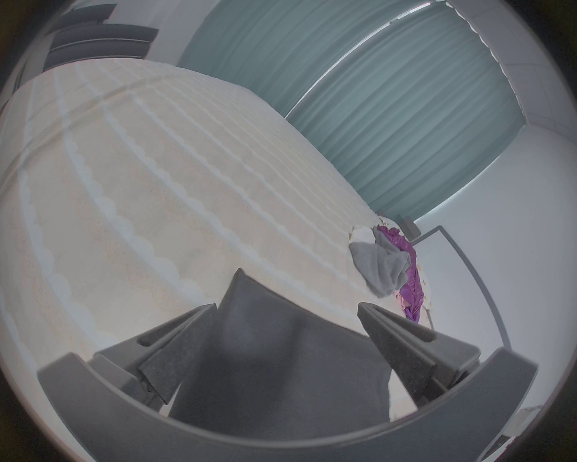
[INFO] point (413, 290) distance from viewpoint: 465 mm.
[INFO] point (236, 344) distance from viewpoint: 105 mm.
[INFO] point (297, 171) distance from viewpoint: 459 mm.
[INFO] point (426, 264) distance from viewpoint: 994 mm.
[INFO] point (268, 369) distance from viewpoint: 106 mm.
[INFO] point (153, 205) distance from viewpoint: 128 mm.
